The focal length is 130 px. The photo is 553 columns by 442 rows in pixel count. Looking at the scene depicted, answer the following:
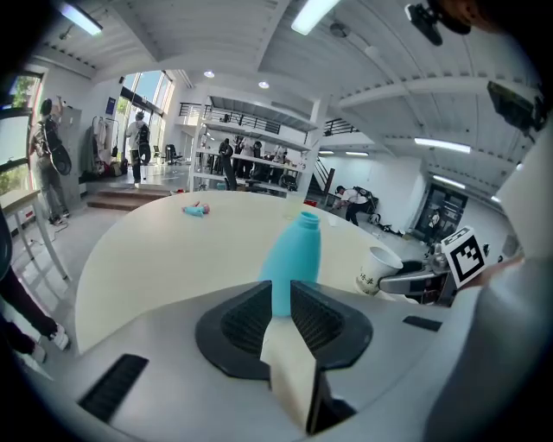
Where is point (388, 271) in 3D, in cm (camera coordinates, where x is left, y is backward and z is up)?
(-18.5, -17.5, -8.8)

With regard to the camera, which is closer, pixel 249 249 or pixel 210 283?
pixel 210 283

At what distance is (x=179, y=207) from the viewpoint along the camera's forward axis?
396 mm

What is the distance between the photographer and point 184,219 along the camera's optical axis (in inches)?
13.17

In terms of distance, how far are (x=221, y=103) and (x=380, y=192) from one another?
18.078 ft

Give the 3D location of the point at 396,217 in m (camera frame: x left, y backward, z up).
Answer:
(-4.177, -3.757, 0.088)

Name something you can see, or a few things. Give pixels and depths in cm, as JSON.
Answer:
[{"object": "bottle", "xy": [295, 260], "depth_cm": 14.2}]

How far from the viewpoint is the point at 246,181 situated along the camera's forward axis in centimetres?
192.0

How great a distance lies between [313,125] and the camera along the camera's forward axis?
1952mm

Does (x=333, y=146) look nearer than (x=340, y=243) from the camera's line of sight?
No

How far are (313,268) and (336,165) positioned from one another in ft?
22.051

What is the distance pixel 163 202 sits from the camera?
39.9 cm

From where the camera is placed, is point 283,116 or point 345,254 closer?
point 345,254

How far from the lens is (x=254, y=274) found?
226 millimetres

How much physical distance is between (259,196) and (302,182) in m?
1.937

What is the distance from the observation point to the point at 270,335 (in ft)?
0.430

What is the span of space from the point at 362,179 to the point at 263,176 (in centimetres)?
432.3

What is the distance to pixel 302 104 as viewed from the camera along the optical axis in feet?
18.259
